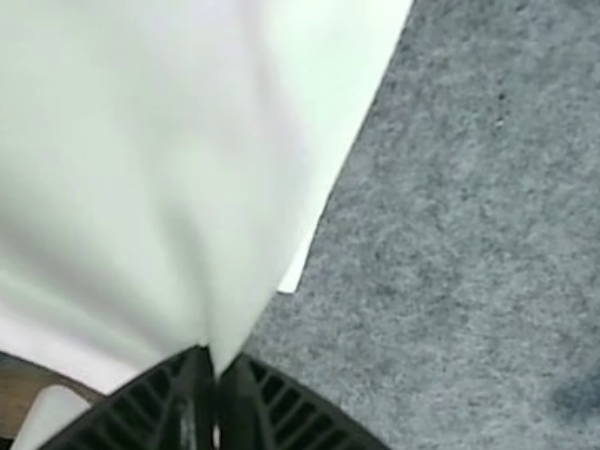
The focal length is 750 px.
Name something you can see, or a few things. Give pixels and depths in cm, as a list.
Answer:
- white shirt [69, 47]: 14.4 cm
- grey table [518, 163]: 16.5 cm

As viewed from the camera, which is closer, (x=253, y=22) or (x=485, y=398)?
(x=253, y=22)

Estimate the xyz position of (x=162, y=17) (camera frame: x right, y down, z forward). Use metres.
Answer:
(-0.026, -0.039, 0.142)

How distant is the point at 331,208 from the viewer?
0.17 metres

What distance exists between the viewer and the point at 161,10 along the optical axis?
0.14m

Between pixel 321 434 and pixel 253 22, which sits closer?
pixel 321 434

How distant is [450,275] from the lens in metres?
0.17

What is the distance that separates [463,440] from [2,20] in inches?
5.67

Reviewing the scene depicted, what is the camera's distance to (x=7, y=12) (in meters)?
0.14

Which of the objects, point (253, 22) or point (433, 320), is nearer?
point (253, 22)

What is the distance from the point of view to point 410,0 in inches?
5.98

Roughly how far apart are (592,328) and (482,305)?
2.8 cm

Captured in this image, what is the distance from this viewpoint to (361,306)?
0.18m

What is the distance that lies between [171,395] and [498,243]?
0.09 meters

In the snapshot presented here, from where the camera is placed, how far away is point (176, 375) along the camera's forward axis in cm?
11.7

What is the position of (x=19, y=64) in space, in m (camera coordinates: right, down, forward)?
(-0.053, -0.030, 0.144)

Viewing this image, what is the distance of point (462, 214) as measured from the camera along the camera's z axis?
0.557ft
